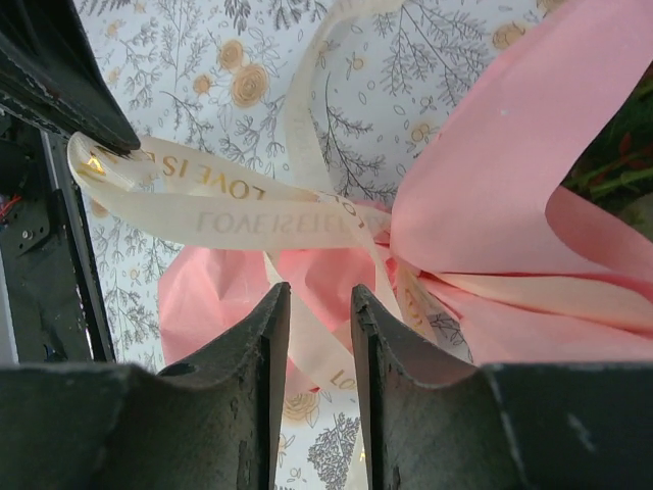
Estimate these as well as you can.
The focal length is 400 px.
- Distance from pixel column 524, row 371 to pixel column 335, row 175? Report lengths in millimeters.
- It comes to 281mm.
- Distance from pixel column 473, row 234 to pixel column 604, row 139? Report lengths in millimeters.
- It comes to 118mm.
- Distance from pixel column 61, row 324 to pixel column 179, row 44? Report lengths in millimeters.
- It comes to 315mm.
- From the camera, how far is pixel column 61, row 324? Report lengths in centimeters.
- Close to 42.0cm.
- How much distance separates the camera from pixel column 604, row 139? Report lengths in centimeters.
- Around 20.3cm.
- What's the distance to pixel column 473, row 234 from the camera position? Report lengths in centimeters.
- Roughly 14.6cm.
